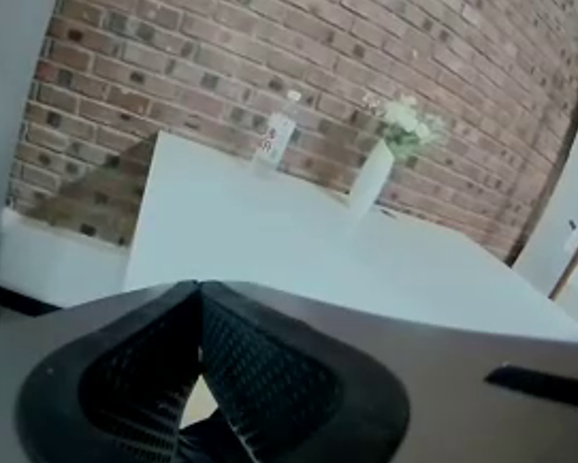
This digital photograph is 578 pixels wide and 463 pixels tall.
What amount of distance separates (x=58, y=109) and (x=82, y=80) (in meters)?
0.102

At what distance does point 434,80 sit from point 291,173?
548 millimetres

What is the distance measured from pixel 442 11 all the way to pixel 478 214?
832mm

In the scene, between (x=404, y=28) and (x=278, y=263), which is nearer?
(x=278, y=263)

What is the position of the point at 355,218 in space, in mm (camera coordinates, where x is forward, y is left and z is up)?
(853, -166, 29)

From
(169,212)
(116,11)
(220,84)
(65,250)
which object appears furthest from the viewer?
(65,250)

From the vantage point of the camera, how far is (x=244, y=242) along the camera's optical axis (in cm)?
48.6

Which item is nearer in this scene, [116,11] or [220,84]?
[116,11]

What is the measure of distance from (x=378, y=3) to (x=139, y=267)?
89.3 cm

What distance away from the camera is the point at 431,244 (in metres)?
0.976

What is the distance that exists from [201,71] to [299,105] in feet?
0.931

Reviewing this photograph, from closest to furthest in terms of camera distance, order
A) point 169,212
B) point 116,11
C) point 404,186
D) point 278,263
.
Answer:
point 169,212, point 278,263, point 116,11, point 404,186

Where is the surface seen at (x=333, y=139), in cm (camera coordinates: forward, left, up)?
(92.8, -13.6, 25.7)

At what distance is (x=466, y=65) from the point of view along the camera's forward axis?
97.4cm

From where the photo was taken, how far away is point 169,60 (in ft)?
2.141

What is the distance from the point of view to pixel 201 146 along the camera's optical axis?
781 mm

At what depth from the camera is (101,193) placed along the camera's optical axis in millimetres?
770

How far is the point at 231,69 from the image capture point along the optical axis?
2.358ft

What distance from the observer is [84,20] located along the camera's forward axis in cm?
52.3

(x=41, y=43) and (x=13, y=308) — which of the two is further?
(x=13, y=308)

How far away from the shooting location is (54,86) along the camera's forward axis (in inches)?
22.79

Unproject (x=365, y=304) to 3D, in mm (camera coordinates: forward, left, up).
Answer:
(512, -114, -108)

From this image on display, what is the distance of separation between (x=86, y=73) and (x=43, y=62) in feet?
0.376
